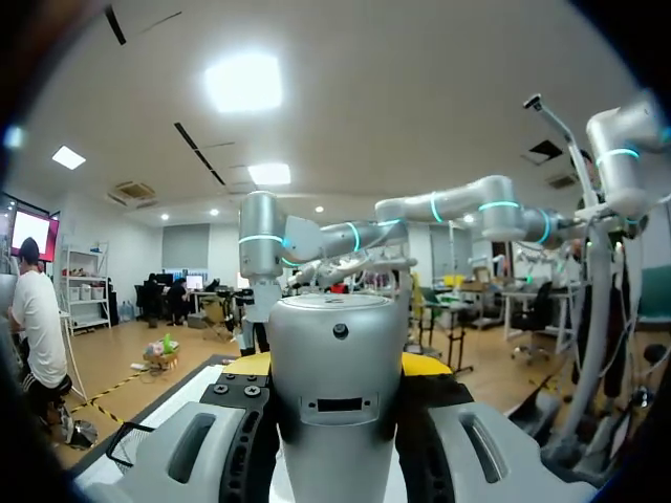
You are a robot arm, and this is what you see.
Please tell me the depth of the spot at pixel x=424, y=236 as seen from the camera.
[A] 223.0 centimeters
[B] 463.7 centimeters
[B] 463.7 centimeters

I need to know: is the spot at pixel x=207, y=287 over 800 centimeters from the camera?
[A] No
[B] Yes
[A] No

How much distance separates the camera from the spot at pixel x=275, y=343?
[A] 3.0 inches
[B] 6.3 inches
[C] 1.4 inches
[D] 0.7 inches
[A] 3.0 inches

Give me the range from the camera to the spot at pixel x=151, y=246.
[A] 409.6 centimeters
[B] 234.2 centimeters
[A] 409.6 centimeters

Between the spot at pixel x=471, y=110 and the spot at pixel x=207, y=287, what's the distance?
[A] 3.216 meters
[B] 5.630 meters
[B] 5.630 meters

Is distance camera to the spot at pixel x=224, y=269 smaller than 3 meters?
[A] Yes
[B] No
[B] No

